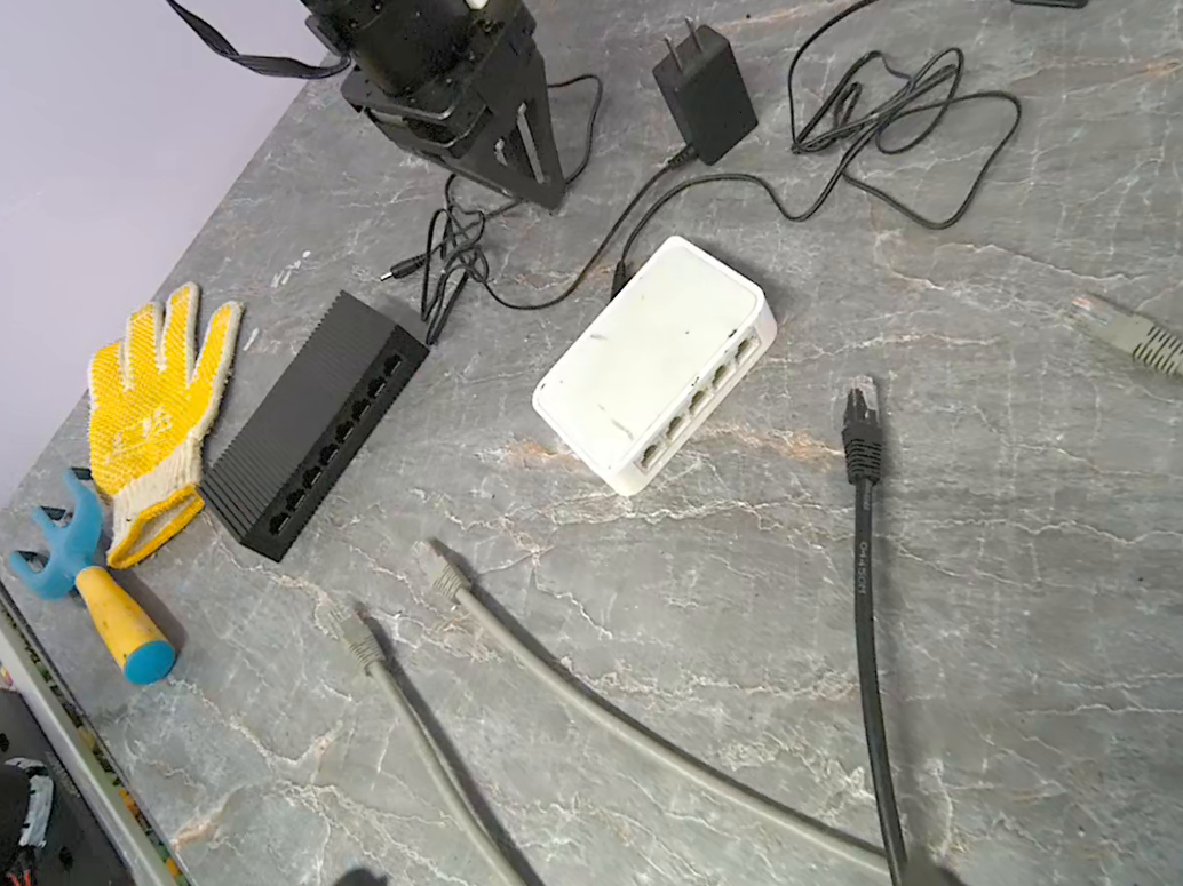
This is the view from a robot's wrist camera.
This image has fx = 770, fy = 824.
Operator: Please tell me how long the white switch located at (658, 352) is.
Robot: 10.5 centimeters
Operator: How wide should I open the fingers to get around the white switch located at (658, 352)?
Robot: 7.2 centimeters
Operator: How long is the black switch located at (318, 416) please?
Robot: 14.1 centimeters
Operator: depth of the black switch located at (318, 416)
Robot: 42.4 centimeters
